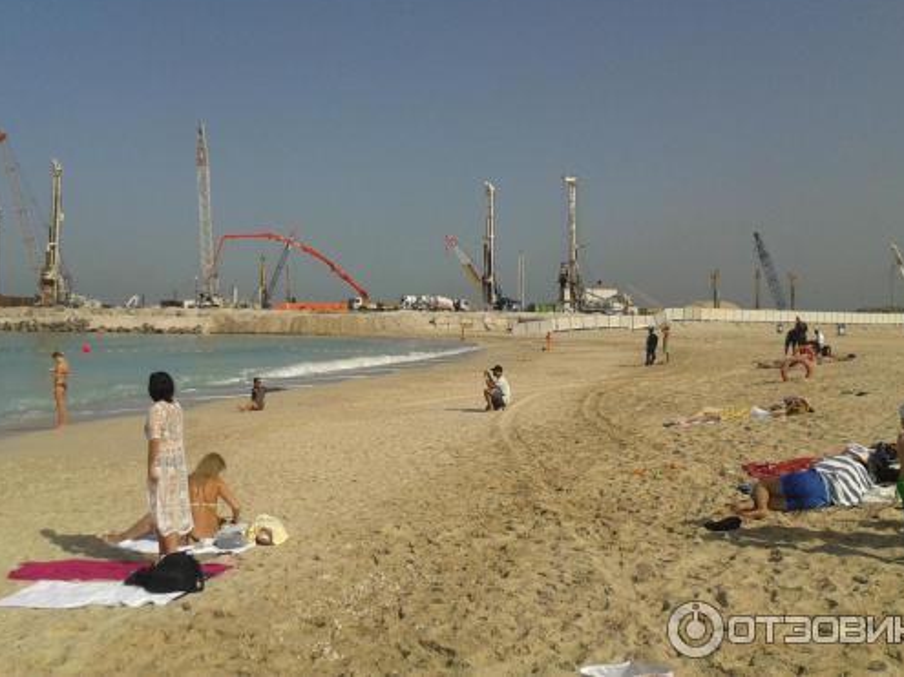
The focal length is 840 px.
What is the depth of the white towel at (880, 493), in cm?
724.6
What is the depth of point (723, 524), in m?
6.89
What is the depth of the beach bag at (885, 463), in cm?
751.0
